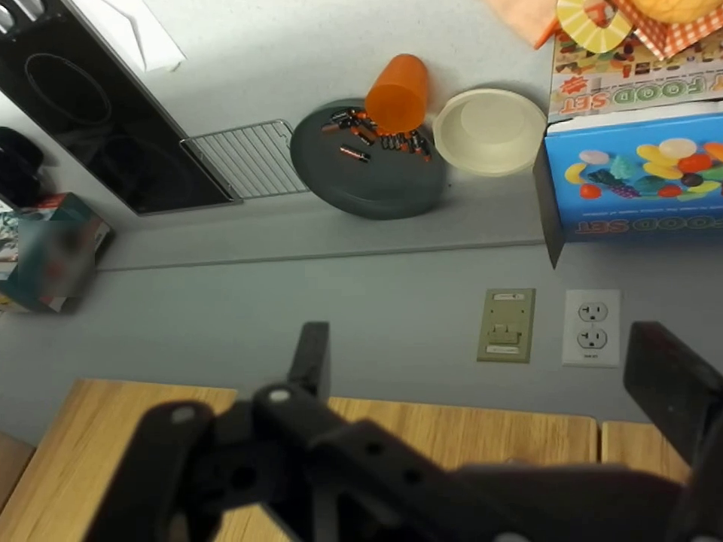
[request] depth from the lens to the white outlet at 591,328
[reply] That's 71.1 cm.
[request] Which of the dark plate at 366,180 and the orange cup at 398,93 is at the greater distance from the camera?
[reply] It's the dark plate.
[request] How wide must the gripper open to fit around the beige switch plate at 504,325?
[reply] Roughly 7.0 cm.
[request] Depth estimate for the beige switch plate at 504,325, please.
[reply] Close to 76.7 cm.
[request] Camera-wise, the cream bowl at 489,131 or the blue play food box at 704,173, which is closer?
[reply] Pretty sure it's the blue play food box.
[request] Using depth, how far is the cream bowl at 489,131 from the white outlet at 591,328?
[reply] That's roughly 31.1 cm.
